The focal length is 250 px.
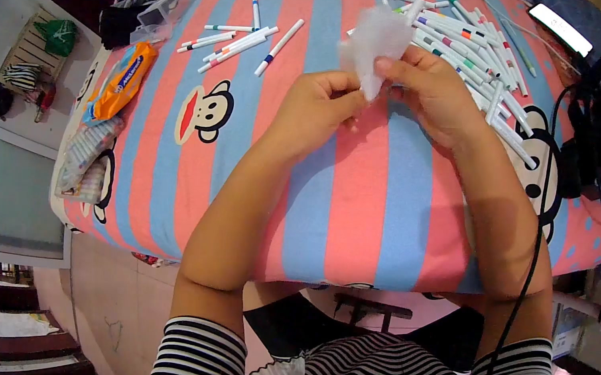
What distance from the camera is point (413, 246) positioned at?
25.0 centimetres

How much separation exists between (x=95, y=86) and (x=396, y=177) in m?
0.810

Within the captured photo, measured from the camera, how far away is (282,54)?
341 millimetres

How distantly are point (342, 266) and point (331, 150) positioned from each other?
13.9 cm

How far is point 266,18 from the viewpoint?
14.57 inches

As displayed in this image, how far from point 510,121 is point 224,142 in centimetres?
39.9

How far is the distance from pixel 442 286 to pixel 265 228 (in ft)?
0.772

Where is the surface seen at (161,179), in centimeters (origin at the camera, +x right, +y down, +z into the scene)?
(-21.7, -1.2, 34.2)

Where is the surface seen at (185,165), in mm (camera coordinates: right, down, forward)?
(-170, -32, 335)

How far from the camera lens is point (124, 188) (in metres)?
0.365

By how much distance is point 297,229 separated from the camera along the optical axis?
11.35 inches

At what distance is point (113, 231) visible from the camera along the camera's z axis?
0.383 meters

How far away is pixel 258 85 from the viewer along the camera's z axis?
34.1cm

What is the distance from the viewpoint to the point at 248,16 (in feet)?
1.244

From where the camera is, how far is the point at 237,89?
0.346m

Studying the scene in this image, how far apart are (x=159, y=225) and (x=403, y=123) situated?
1.251 feet

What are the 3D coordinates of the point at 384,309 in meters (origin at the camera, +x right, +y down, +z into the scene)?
(0.304, 0.438, 0.770)

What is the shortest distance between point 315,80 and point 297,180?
122 mm
